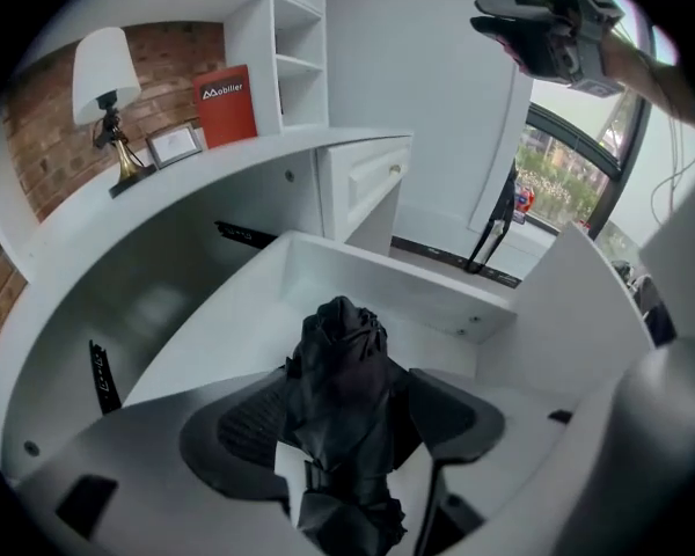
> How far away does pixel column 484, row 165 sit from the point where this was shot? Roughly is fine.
673 millimeters from the camera.
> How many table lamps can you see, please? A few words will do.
One table lamp
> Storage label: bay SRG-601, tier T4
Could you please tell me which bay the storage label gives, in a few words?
Bay SRG-601
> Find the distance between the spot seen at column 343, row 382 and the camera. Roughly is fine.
122 millimeters.
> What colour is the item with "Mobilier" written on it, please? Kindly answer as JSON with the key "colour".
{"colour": "red"}
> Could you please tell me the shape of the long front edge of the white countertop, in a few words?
A curved arc
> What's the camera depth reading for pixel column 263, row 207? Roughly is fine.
251 millimeters.
